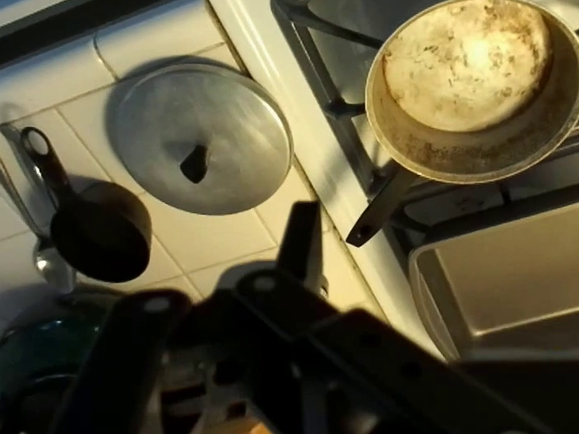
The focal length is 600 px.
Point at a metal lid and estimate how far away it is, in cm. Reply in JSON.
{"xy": [212, 119], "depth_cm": 51.7}
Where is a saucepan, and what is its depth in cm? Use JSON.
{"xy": [474, 86], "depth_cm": 50.3}
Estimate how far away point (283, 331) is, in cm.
10.0
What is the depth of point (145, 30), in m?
0.50
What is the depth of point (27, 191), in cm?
58.5
